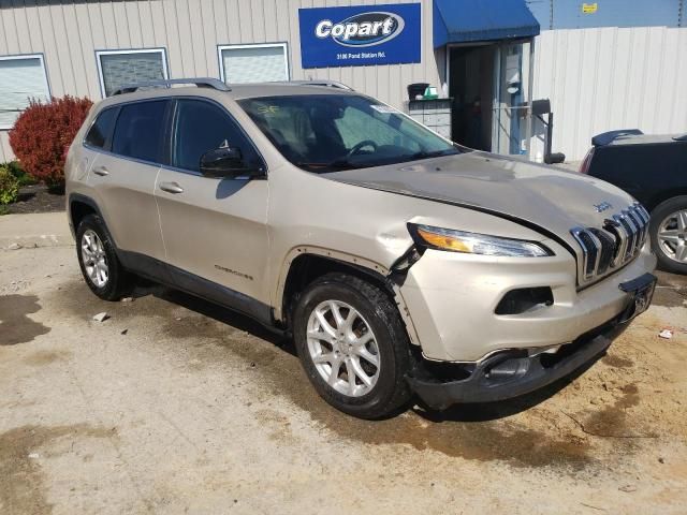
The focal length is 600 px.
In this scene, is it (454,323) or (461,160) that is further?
(461,160)

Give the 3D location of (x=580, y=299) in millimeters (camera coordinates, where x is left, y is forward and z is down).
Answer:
(-1110, 2826, 199)

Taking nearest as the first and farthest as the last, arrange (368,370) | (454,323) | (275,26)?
(454,323)
(368,370)
(275,26)

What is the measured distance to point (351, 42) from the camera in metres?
11.3

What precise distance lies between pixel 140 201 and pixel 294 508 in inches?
107

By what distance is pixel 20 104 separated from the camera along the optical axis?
1157 centimetres

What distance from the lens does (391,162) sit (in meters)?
3.70

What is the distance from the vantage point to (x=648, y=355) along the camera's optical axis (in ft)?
13.1

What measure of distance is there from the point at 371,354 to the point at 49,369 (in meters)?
2.44

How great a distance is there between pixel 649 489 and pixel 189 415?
2373 millimetres

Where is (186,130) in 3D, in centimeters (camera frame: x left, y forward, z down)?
(109, 416, -88)

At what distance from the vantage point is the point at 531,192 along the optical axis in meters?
3.10

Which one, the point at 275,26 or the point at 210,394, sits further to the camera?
the point at 275,26

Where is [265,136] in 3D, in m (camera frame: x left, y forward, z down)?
(0.46, 3.58, -0.72)

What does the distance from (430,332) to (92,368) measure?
8.46 ft

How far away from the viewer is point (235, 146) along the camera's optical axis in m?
3.76

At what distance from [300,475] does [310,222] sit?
4.14 feet

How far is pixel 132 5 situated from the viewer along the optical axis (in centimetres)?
1107

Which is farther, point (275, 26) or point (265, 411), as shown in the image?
point (275, 26)

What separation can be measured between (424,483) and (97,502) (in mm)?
1492

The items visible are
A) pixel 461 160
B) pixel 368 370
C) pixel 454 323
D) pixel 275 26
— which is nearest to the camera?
pixel 454 323

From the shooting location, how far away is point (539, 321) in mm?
2676

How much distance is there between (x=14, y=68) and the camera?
448 inches
